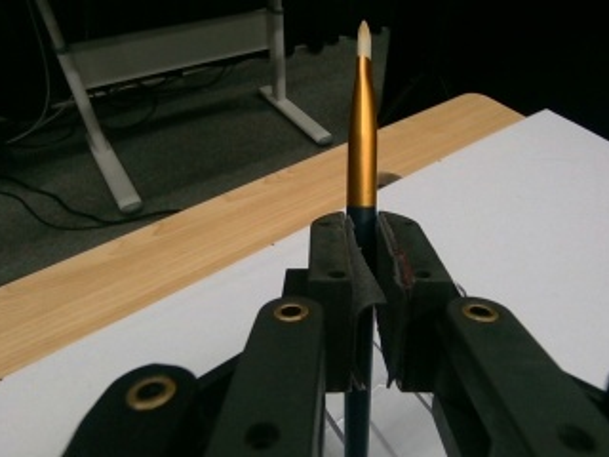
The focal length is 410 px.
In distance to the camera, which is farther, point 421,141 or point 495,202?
point 421,141

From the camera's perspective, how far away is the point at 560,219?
0.367 m

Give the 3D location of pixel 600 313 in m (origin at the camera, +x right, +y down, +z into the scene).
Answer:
(0.223, 0.064, 0.300)

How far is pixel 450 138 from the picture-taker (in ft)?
1.595

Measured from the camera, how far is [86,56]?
133.8cm

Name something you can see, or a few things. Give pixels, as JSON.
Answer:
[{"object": "slim pen", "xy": [362, 143]}]

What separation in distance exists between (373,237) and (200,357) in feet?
0.694

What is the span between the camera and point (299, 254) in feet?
1.107

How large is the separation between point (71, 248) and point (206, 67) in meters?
1.168

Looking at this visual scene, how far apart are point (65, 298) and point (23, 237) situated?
3.859 feet

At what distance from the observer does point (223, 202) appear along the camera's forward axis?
41.0cm

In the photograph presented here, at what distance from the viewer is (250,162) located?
154.4cm

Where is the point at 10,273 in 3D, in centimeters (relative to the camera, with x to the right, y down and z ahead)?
(-83.9, 12.8, 120.5)

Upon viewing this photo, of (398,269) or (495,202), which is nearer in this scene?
(398,269)

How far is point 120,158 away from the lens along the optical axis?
155.1 cm

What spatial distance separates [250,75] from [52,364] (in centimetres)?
194.0

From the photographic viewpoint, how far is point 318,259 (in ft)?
0.273

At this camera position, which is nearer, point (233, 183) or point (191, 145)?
point (233, 183)
